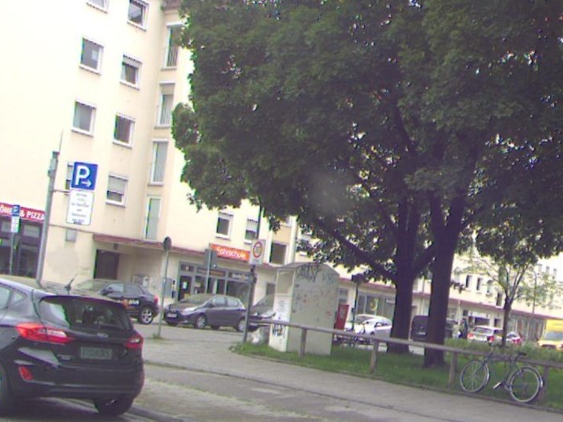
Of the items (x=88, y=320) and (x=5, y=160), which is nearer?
(x=88, y=320)

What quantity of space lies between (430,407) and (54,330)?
5936 mm

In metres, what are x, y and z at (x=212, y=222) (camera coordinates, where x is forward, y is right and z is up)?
(42.83, -3.31, -0.67)

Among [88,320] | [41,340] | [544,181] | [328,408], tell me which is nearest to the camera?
[41,340]

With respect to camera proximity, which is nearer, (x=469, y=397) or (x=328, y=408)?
(x=328, y=408)

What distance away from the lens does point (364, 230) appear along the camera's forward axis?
1130 inches

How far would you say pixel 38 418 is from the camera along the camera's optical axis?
9.26m

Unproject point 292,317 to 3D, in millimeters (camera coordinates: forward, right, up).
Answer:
(18946, 273, -2394)

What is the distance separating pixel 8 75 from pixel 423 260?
21.2 m

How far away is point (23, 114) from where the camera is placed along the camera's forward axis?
3748 cm

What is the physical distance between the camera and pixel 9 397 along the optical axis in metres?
9.02

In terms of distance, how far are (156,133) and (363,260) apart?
67.9 feet

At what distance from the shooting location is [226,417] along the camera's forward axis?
10177 mm

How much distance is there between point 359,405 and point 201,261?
30.7 metres

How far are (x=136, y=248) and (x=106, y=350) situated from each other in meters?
32.5

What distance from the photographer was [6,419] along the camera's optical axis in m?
9.00

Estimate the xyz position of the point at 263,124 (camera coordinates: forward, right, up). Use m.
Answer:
(18.54, -0.30, 1.80)

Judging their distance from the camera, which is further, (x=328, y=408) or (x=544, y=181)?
(x=544, y=181)

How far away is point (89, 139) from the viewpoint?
39.8 m

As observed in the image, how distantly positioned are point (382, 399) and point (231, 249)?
3064 cm

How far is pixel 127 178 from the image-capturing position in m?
41.3

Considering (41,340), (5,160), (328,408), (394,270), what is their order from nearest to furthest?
(41,340) < (328,408) < (394,270) < (5,160)

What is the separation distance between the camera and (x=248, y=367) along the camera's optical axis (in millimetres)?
15832
